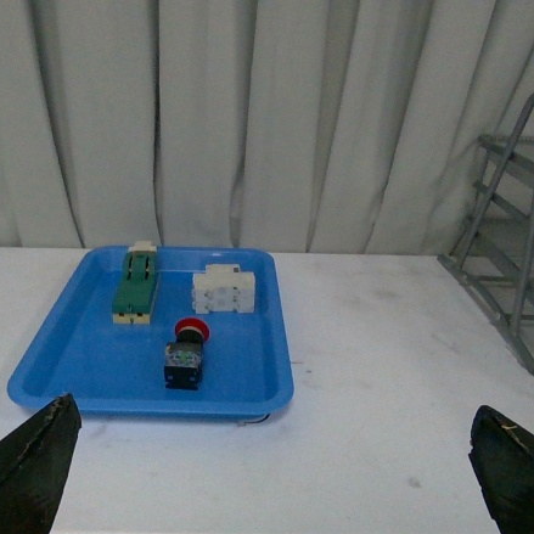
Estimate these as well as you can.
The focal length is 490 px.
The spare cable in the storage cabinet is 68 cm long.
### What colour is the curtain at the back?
The curtain is a pale grey or off-white.

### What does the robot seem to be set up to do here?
Pick parts from a tray

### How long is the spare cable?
68 cm

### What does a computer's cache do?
It keeps recently or often used data close at hand so it can be reached faster.

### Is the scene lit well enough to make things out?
Yes, the lighting is soft and even, and things are easy to make out.

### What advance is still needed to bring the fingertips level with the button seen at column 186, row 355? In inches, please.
12.2

